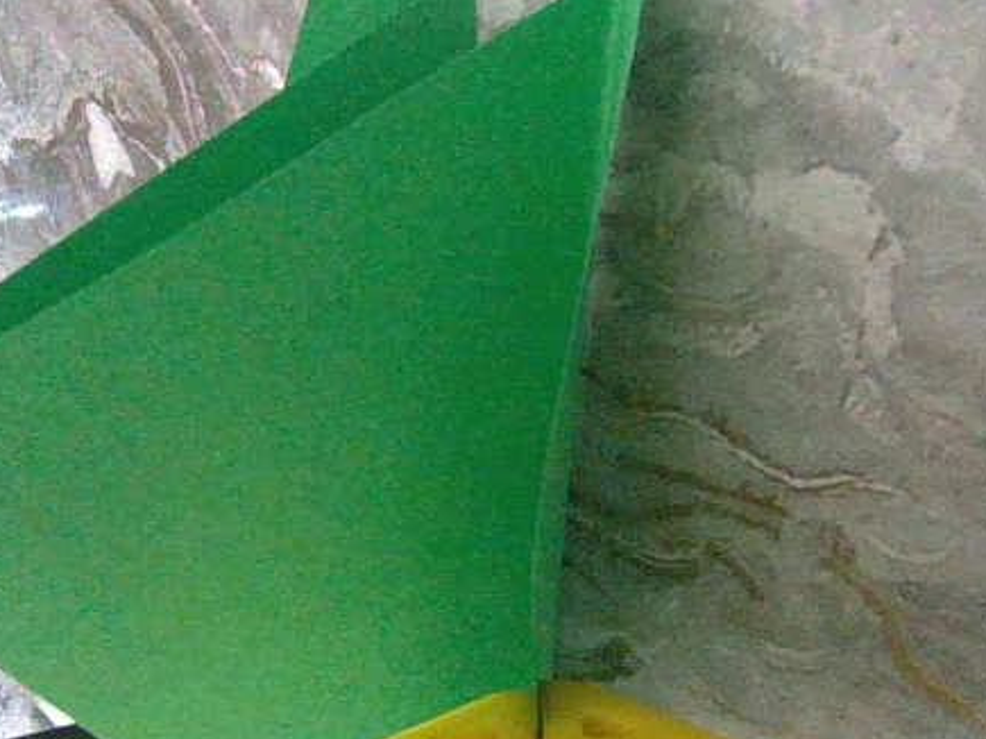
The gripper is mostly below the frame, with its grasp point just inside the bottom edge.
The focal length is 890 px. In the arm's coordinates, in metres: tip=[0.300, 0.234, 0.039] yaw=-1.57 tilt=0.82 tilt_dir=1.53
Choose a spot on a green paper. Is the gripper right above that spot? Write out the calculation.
Green paper: at (223, 479)
Where the gripper would land: (681, 629)
Gap right in the image ≈ -0.021 m
Gap up in the image ≈ 0.030 m
Image right, in the arm's axes = (cos(yaw), sin(yaw)) = (cos(-1.57), sin(-1.57)) = (0.001, -1.000)
Image up, in the arm's axes = (-sin(yaw), cos(yaw)) = (1.000, 0.001)
Move = gap right × image right + gap up × image up = -0.021 × (0.001, -1.000) + 0.030 × (1.000, 0.001) = (0.030, 0.021) m
Goal = tip + move = (0.300, 0.234) + (0.030, 0.021) = (0.330, 0.255) m
Distance to move = √(0.030² + 0.021²) = 0.037 m
Lined up (within 0.02 m)? 0.037 ≥ 0.02, so no
